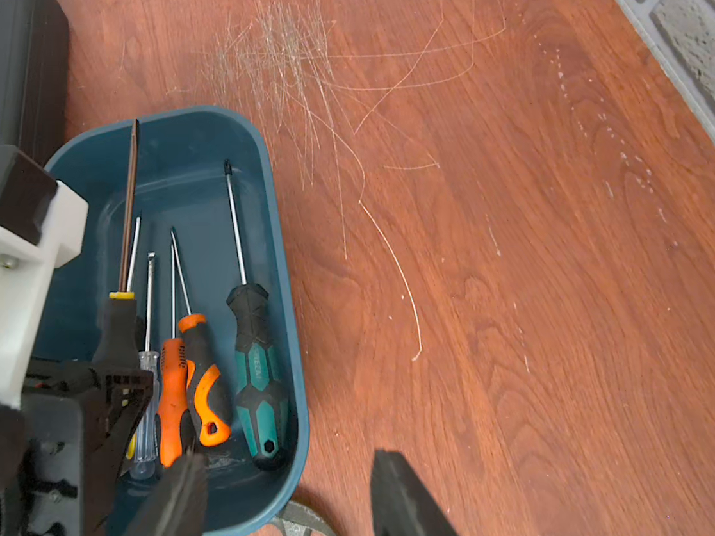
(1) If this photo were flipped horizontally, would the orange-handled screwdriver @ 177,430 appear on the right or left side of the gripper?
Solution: right
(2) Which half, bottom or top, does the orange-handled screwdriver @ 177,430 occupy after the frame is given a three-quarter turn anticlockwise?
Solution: top
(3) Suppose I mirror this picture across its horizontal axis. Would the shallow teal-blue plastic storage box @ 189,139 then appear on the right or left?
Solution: left
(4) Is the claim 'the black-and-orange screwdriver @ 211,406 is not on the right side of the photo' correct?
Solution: yes
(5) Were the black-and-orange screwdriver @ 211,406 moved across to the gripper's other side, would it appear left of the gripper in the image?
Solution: no
